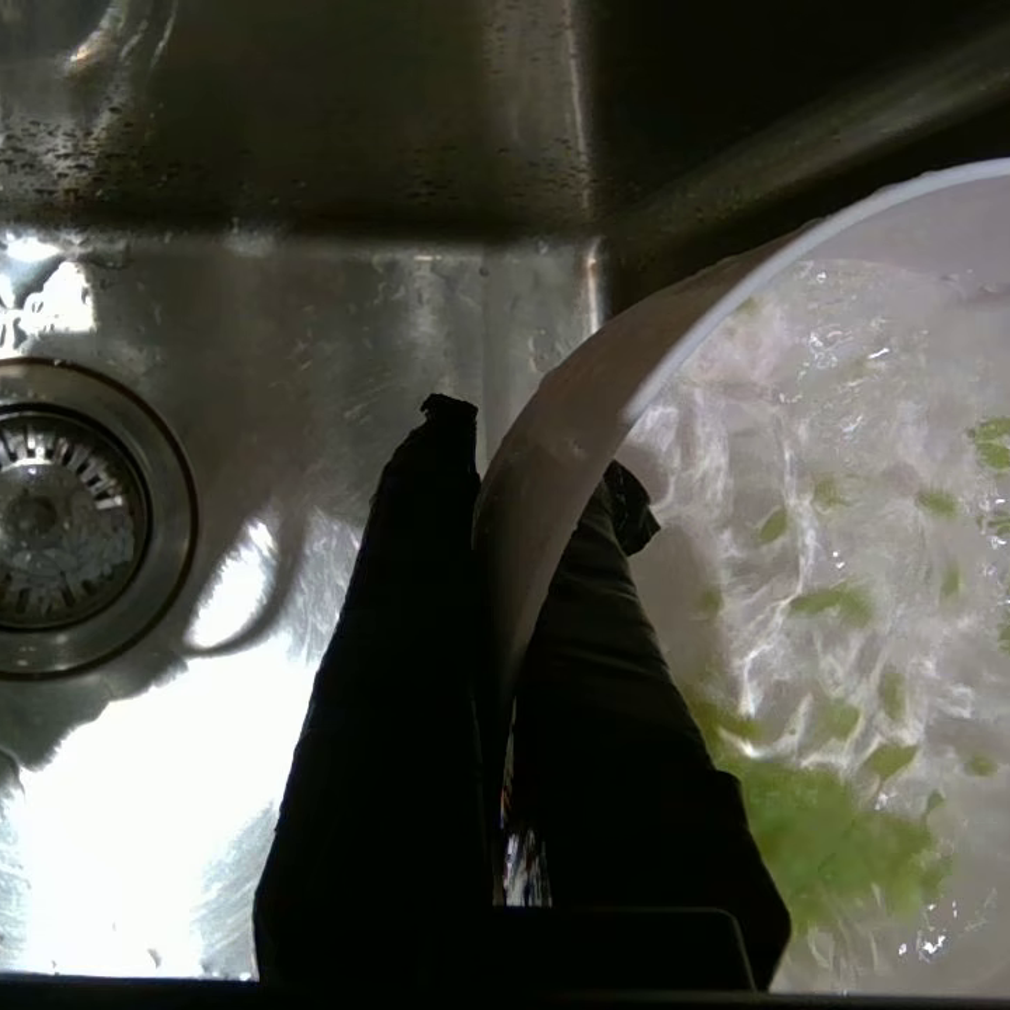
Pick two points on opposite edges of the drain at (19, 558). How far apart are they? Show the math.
Real size ≈ 11.2 cm
Opposite edges: (7, 675), (40, 362)
Size in the image = √((40 − 7)² + (675 − 362)²) = 315 px
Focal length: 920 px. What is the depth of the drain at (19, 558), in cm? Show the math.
Distance from the camera = focal length × real size / size in the image = 920 × 11.2 / 315 = 32.7 cm
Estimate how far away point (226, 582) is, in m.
0.343
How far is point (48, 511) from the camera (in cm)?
32.9
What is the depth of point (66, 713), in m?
0.331
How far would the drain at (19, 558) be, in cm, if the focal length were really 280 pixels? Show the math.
Distance from the camera = focal length × real size / size in the image = 280 × 11.2 / 315 = 10.0 cm
